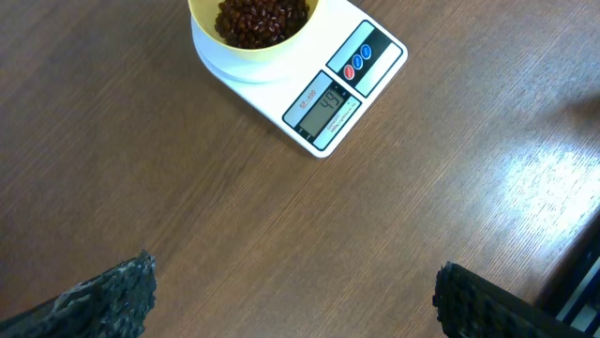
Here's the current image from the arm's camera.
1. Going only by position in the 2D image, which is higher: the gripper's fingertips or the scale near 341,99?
the scale near 341,99
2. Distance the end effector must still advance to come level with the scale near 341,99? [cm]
24.7cm
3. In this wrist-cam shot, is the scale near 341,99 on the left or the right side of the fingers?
right
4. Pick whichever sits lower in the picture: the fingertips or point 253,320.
point 253,320
